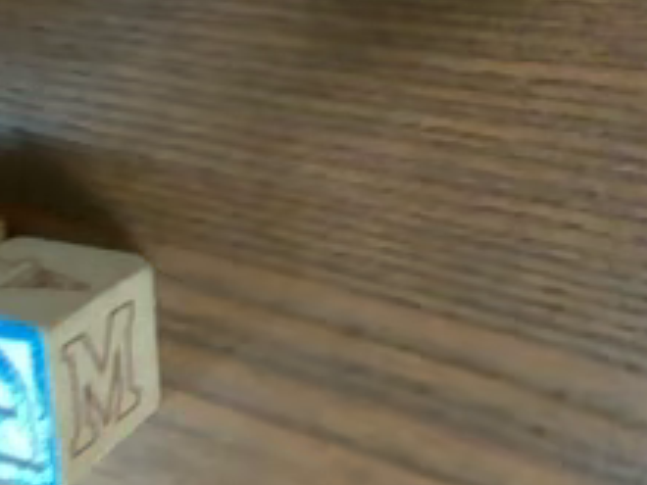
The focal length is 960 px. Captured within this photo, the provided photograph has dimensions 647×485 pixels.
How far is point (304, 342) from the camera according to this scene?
159mm

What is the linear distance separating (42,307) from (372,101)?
0.192ft

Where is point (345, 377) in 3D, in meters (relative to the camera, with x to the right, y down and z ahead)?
(0.003, 0.022, 0.158)

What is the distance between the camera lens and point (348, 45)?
0.14 m

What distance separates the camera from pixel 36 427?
142 millimetres

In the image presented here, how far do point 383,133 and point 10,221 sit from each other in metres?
0.08

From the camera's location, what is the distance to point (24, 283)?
0.496 feet

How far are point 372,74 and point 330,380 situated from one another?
5.1 cm

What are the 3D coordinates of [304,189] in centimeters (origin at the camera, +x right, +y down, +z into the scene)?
(-0.3, -0.8, 15.0)

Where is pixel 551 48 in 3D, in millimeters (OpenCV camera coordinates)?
(30, -26, 129)

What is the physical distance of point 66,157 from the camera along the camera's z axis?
16.5cm

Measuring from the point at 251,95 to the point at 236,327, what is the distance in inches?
1.59

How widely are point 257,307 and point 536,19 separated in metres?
0.06

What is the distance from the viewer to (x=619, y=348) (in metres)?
0.14

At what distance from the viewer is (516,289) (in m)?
0.14

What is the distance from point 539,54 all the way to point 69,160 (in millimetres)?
82

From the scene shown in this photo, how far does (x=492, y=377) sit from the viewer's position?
0.15 meters

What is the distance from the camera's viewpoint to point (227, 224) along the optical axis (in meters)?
0.16
